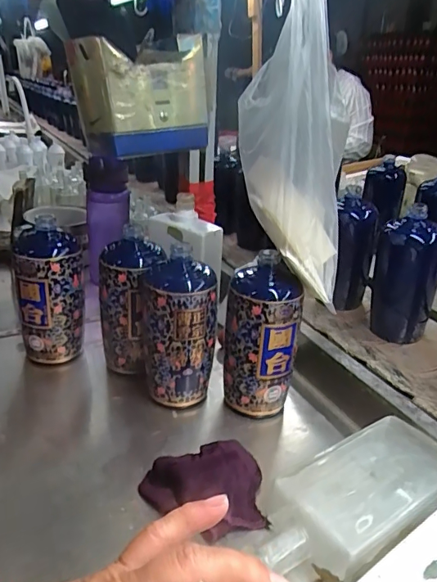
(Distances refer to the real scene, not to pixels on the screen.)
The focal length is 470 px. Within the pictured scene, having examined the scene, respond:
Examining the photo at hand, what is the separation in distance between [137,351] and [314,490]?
285 mm

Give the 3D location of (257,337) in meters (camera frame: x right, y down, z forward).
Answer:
(0.041, 0.049, 0.502)

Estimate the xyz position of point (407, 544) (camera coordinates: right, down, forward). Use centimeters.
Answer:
(14.3, 19.2, 36.2)

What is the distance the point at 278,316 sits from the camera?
495mm

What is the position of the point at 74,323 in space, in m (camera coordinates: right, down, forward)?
(-0.188, 0.043, 0.620)

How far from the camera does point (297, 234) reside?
18.37 inches

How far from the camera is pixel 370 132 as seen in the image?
6.837ft

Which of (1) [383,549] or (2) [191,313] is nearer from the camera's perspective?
(1) [383,549]

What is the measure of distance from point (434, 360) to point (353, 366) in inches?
5.20

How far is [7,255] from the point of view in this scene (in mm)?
928

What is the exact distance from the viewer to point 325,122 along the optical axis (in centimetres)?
45.3

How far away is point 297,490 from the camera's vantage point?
0.40m

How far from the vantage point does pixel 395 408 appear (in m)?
0.53

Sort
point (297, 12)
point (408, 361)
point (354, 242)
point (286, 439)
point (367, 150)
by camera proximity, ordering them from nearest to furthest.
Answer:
point (297, 12) → point (286, 439) → point (408, 361) → point (354, 242) → point (367, 150)

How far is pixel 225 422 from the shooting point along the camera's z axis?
0.55m

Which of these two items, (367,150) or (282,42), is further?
(367,150)

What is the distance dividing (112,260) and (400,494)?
15.21 inches

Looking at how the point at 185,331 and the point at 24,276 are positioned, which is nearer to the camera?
the point at 185,331

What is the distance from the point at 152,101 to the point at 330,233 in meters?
0.28

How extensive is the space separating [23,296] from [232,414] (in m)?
0.29

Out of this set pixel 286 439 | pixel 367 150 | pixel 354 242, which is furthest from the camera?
pixel 367 150

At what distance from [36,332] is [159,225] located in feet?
0.71

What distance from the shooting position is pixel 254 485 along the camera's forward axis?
448 millimetres
